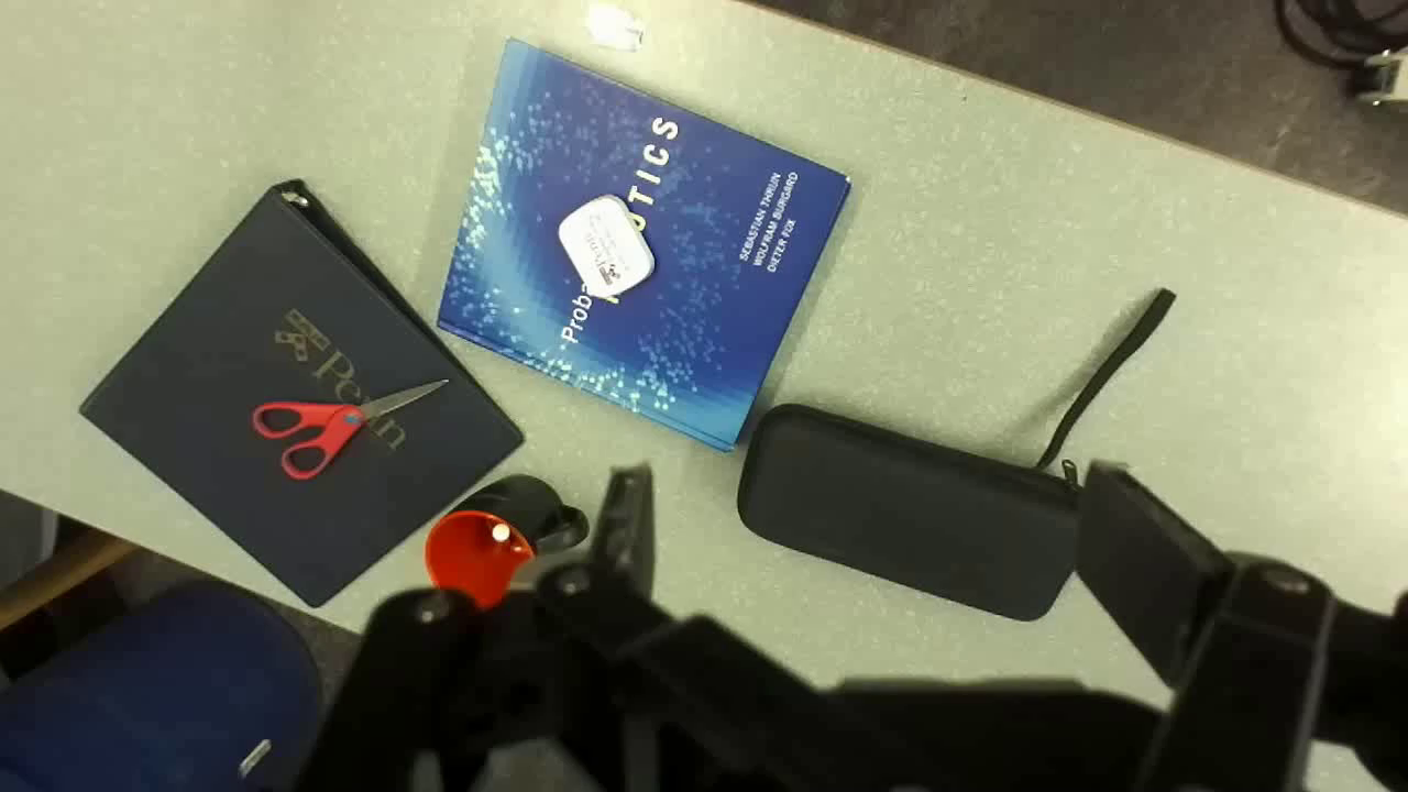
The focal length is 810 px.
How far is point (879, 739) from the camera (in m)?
0.077
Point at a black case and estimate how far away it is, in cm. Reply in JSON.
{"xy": [912, 513], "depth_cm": 54.9}
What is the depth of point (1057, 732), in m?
0.089
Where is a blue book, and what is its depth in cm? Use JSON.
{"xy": [708, 282], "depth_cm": 54.0}
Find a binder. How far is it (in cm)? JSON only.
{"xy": [330, 524], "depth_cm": 70.0}
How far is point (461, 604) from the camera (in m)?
0.110
